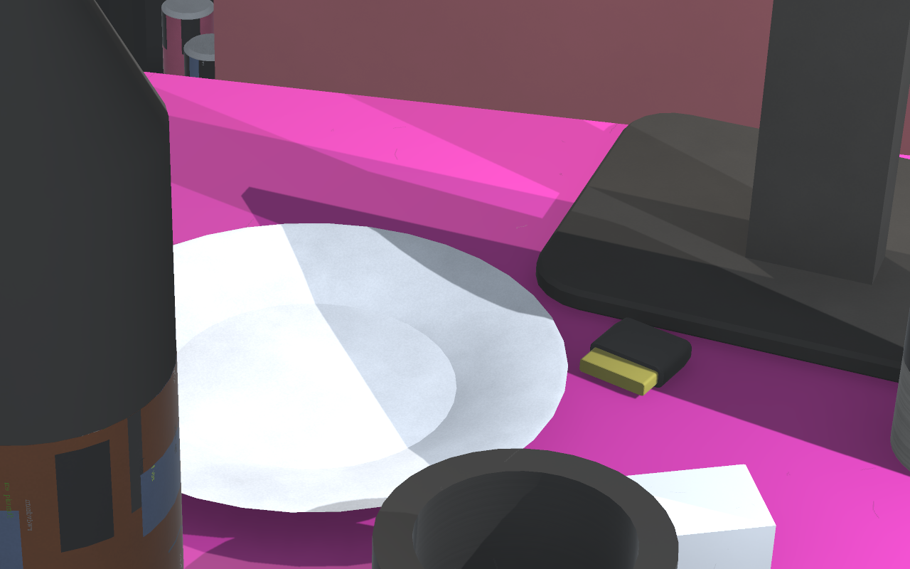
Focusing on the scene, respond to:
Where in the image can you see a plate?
(348,363)

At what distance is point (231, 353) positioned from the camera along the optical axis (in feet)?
3.317

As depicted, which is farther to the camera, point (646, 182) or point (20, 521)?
point (646, 182)

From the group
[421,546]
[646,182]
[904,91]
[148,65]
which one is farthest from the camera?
[148,65]

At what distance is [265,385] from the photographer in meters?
0.993

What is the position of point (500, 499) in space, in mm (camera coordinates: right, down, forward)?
(16, 75, 883)

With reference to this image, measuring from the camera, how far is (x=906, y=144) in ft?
4.770

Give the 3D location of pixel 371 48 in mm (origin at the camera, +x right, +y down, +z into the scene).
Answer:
(-49, -138, 1480)

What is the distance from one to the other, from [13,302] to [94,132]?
0.051 metres

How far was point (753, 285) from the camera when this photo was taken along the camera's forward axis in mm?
1056

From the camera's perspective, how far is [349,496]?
917 millimetres

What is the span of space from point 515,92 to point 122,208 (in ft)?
2.678

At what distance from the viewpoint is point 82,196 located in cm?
66.6

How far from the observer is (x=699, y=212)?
1.105 m

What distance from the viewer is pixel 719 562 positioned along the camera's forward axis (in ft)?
2.962

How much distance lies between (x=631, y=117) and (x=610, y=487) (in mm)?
629

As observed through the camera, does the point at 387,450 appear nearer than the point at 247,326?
Yes

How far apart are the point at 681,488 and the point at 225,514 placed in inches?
6.59
